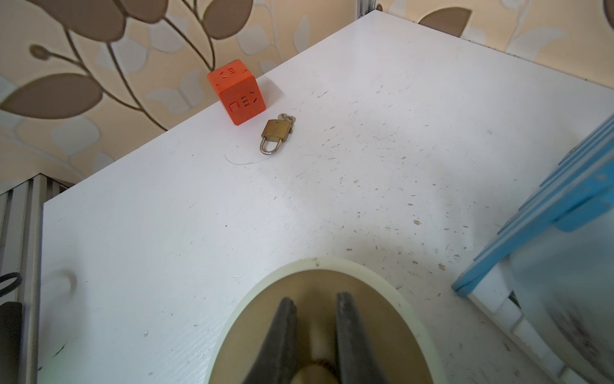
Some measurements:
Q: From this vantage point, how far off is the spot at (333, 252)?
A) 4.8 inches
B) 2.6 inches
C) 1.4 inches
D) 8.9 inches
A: D
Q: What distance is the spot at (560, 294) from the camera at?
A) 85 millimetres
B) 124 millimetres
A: B
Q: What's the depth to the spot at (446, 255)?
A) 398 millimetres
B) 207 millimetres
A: B
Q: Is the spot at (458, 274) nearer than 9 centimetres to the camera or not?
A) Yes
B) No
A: B
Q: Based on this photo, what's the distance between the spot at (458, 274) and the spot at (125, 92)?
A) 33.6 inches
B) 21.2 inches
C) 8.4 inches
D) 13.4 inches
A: B
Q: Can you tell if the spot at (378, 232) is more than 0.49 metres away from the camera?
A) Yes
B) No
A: B
